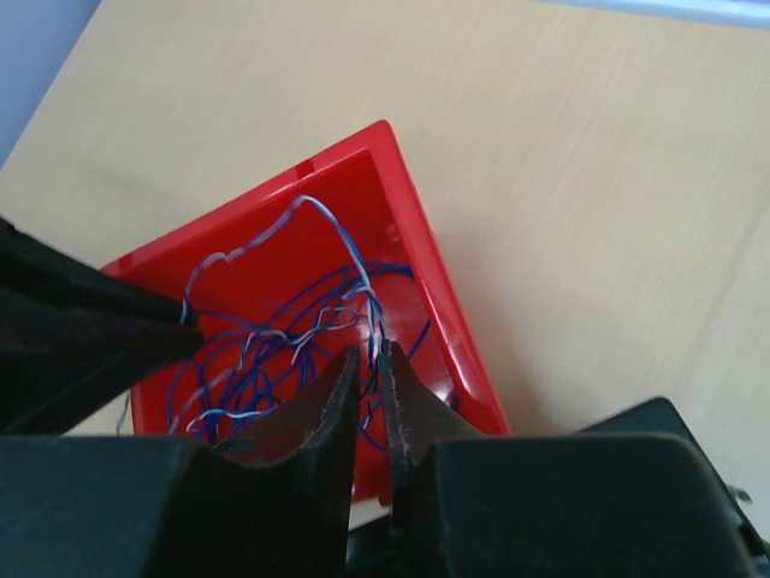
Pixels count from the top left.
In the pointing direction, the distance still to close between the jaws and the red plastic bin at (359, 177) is 6.5 cm.
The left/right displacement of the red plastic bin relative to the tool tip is 0.5 cm left.
